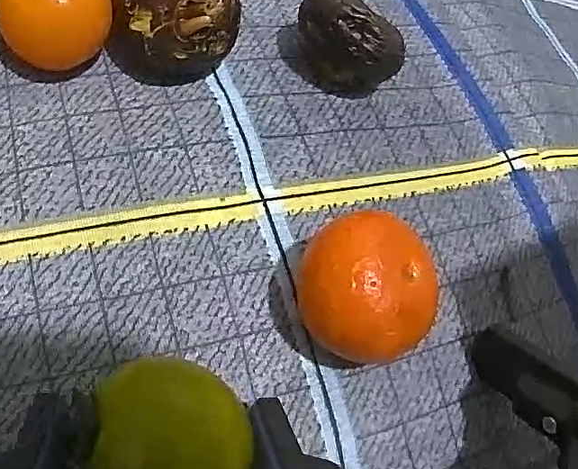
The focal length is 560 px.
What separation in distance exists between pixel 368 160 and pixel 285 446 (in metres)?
0.109

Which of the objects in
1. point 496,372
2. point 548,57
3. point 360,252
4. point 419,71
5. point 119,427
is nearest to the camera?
point 119,427

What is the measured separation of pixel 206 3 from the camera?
0.484ft

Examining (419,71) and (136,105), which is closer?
(136,105)

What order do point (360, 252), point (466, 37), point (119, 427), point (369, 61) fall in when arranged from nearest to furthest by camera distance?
point (119, 427), point (360, 252), point (369, 61), point (466, 37)

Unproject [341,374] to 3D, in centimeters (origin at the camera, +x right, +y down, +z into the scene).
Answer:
(1.5, 3.7, 14.4)

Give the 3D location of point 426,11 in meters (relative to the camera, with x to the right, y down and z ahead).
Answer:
(0.067, -0.101, 0.236)

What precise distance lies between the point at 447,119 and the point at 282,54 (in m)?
0.067

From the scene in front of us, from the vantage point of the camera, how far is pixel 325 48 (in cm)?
17.5

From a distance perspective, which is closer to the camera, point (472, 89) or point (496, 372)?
point (496, 372)

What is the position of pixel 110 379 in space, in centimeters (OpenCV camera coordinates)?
(-3.4, 2.8, 10.1)

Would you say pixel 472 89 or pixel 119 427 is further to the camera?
pixel 472 89

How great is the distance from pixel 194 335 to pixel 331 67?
0.100 metres

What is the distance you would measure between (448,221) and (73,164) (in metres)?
0.120

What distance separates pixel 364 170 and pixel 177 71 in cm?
6.7

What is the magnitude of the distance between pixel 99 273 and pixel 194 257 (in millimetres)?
25

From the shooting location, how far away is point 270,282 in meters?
0.149

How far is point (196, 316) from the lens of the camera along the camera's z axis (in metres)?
0.138

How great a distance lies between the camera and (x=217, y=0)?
0.490 ft

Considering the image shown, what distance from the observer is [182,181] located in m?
0.153

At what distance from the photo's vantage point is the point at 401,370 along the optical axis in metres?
0.150

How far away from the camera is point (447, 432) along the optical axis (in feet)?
0.483

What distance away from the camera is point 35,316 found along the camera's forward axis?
123 millimetres
